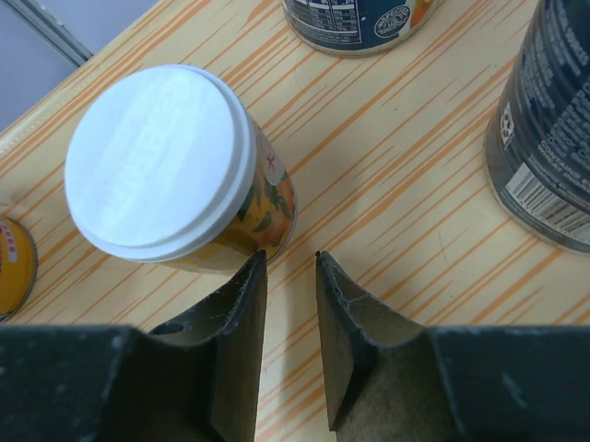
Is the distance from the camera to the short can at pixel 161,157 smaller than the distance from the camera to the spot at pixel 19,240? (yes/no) Yes.
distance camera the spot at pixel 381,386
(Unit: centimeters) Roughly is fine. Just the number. 5
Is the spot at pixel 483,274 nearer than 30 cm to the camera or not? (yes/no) Yes.
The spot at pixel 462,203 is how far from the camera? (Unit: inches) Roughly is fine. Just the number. 6
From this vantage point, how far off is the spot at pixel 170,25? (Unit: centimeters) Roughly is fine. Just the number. 21
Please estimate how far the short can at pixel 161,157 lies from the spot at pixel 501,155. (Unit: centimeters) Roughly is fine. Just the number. 11
